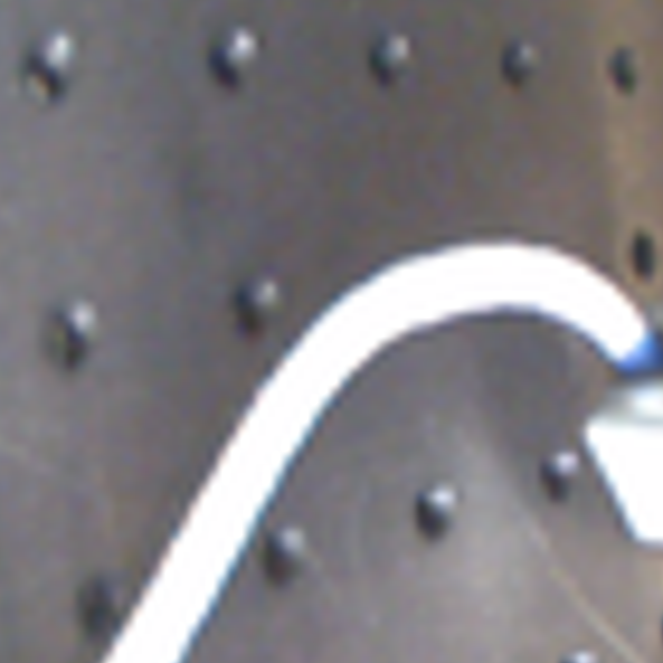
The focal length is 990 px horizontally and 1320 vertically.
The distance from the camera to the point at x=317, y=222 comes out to 13.5 cm.
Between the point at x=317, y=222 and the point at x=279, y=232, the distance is 0.6 cm.
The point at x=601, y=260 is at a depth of 16.2 cm.
